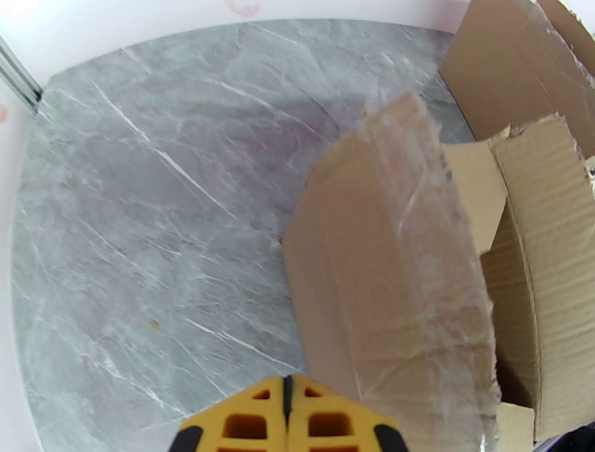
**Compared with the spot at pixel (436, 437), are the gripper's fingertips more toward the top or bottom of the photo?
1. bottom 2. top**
2

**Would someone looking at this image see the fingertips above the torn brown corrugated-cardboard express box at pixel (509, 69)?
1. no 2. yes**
1

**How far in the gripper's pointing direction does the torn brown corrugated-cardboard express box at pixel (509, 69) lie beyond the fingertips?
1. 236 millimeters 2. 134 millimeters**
1

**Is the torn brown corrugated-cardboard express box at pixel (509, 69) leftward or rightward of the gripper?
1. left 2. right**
2

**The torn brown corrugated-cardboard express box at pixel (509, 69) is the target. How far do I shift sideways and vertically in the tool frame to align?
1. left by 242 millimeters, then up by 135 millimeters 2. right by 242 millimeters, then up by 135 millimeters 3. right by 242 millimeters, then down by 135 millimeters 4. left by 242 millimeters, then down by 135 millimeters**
2

